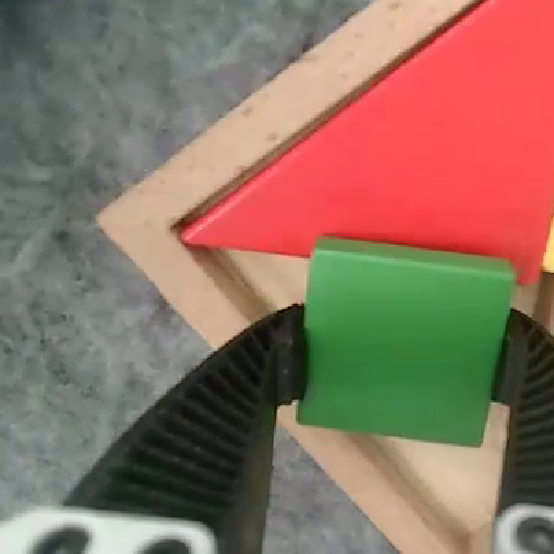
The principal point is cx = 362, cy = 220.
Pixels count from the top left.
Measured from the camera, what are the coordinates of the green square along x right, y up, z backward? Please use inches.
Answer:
(0.3, -0.7, -4.5)
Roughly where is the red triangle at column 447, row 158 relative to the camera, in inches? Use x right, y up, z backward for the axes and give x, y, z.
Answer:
(0.7, 0.5, -5.0)
